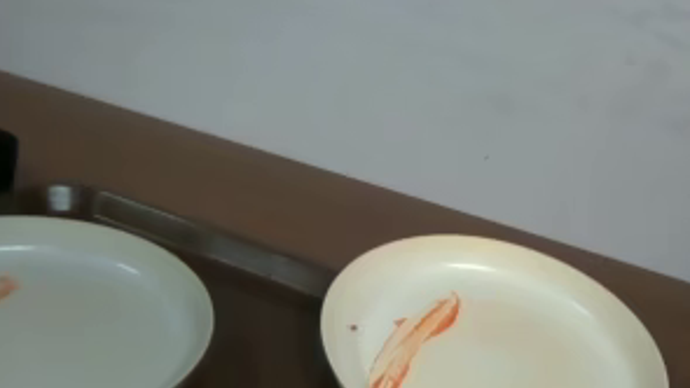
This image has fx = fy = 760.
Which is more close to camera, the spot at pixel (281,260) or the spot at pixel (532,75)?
The spot at pixel (281,260), I think.
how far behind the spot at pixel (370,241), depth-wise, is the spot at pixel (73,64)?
The spot at pixel (73,64) is farther by 158 mm.
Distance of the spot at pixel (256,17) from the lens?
Close to 647 mm.
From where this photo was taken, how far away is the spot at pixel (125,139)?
It's roughly 649 mm from the lens.
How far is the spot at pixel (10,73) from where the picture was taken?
The spot at pixel (10,73) sits about 737 mm away.
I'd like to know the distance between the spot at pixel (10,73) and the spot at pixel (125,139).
Roughly 171 mm in a straight line.
